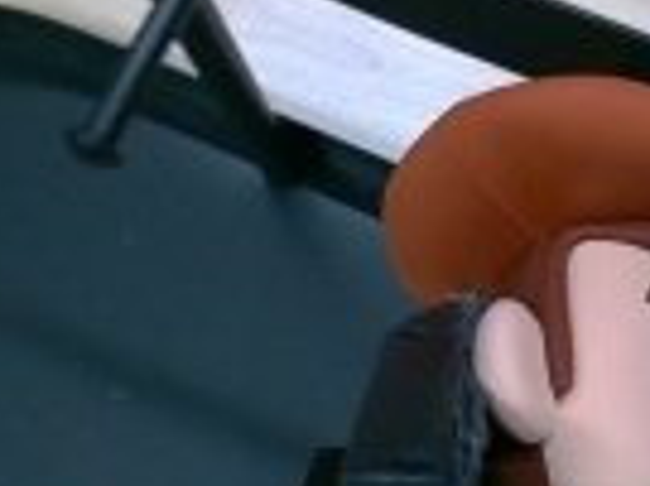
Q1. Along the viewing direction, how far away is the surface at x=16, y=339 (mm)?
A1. 351 mm

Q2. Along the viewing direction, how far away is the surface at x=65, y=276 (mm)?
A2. 353 mm

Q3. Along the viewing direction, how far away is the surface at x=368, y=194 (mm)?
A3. 339 mm

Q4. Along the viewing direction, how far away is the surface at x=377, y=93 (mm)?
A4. 353 mm

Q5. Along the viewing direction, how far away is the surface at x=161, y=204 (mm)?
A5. 353 mm

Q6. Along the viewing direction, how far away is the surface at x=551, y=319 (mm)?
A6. 100 mm

